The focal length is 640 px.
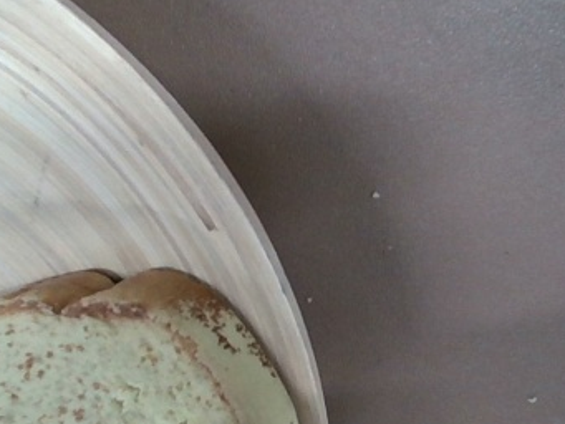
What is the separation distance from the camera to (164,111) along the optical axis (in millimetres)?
147

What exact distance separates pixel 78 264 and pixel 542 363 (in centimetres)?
13.5

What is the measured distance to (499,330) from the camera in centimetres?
18.3

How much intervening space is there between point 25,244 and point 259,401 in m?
0.078

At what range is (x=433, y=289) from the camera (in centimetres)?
18.3

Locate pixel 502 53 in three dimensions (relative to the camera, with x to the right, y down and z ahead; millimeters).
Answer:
(57, -41, 168)

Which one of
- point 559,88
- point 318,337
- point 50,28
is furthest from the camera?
point 318,337

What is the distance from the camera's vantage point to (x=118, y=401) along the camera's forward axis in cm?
15.2

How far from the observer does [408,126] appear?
0.175 meters

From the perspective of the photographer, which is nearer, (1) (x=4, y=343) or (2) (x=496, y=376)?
(1) (x=4, y=343)

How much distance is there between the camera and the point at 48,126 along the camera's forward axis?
0.528ft

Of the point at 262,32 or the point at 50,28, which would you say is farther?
the point at 262,32

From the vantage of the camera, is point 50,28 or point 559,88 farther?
point 559,88

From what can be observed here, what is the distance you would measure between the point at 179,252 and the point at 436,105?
7.8 cm

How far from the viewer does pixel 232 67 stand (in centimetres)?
17.6

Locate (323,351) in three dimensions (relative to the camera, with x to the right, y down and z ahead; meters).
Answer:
(0.013, 0.042, 0.190)

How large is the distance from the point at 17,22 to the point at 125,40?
3.4cm

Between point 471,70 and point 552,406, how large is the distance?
0.102m

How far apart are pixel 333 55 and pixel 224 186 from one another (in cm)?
5.1

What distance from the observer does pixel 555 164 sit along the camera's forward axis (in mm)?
172

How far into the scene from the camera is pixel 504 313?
18.2 cm

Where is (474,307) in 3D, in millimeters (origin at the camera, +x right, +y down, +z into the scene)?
(56, 28, 183)

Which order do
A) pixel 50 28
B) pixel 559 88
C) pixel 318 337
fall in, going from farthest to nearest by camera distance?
1. pixel 318 337
2. pixel 559 88
3. pixel 50 28
